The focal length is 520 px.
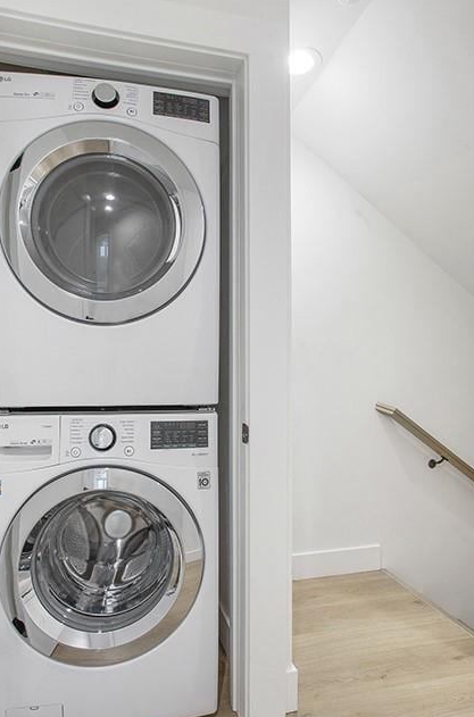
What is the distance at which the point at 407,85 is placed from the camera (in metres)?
1.92

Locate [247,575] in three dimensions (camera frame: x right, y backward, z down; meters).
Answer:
(0.03, -1.50, 0.63)

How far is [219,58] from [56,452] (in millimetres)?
1212

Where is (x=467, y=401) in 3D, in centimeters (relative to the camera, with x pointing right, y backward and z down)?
(123, -277, 23)

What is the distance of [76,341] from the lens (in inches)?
58.0

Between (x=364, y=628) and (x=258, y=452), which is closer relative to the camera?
(x=258, y=452)

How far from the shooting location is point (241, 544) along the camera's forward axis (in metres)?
1.55

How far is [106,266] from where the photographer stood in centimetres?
150

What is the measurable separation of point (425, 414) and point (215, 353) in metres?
1.57

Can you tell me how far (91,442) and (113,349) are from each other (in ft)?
0.88

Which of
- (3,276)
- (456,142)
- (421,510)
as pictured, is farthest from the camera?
(421,510)

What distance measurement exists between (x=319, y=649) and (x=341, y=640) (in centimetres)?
11

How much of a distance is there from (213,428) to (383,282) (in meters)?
1.49

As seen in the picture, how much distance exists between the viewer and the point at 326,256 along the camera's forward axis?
2.58 meters

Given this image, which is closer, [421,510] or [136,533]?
[136,533]

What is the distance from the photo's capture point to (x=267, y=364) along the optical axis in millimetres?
1512

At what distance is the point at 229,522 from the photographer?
1.75m

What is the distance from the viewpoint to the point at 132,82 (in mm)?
1685

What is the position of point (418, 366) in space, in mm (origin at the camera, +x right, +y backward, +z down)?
(946, -2699, 42)

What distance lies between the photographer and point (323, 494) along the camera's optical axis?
8.46ft

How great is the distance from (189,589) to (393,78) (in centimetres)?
189

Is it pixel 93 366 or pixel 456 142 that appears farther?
pixel 456 142

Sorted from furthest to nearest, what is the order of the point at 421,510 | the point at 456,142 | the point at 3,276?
the point at 421,510 → the point at 456,142 → the point at 3,276
